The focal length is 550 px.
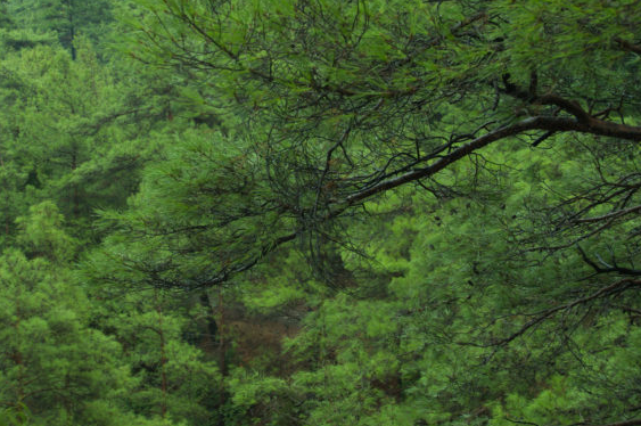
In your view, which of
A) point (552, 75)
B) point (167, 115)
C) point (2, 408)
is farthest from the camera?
point (167, 115)

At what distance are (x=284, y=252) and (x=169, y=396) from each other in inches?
149

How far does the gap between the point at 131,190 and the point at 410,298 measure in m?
8.25

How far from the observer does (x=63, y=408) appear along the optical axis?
26.0ft

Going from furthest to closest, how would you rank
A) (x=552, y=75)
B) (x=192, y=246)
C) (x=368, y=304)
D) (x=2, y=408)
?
(x=368, y=304) > (x=2, y=408) > (x=192, y=246) > (x=552, y=75)

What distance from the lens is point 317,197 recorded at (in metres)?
2.38

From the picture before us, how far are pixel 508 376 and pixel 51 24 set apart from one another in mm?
31840

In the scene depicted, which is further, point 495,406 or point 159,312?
point 159,312

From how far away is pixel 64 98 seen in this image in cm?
1729

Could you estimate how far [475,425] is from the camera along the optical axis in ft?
12.3

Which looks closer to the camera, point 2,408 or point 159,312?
point 2,408

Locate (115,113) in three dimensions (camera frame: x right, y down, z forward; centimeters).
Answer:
(-478, -233, 1286)

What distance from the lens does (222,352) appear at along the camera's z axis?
38.8 feet

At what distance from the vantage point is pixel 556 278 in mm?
2991

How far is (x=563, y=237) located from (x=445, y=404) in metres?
3.02

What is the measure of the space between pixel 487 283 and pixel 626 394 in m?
0.95

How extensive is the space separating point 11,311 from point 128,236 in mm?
5821

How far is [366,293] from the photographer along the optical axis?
9886 millimetres

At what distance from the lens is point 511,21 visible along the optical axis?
5.82 feet

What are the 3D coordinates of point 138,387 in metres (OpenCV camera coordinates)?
(-3.36, 3.22, 10.32)

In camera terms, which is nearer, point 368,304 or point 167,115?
point 368,304

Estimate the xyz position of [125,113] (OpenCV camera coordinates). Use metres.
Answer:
(-4.54, -2.33, 12.84)

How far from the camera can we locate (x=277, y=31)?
1.99 metres
